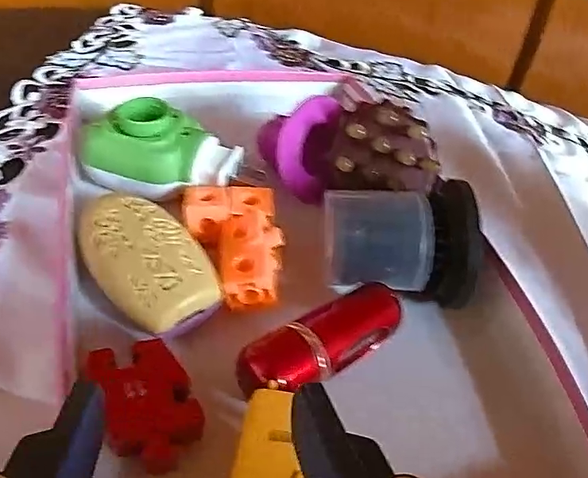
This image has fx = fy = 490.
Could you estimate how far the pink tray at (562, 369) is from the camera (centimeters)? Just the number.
17.4
